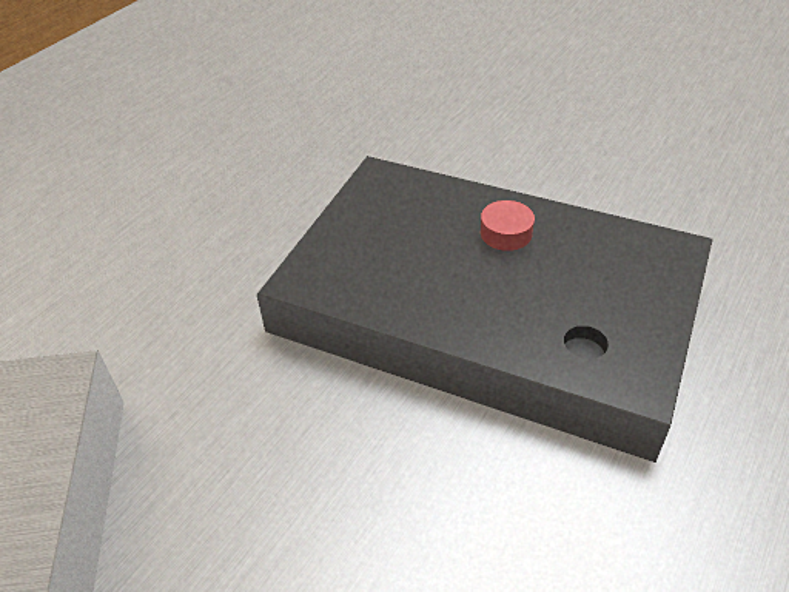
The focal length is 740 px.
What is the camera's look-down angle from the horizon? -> 46 degrees
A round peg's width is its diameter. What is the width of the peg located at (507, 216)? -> 2.4cm
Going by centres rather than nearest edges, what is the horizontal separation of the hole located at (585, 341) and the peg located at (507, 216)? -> 7.2cm
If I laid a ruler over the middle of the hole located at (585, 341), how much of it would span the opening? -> 1.8cm
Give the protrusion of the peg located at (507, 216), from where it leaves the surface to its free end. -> 1.0cm
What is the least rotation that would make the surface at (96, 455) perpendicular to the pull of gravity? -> 90 degrees
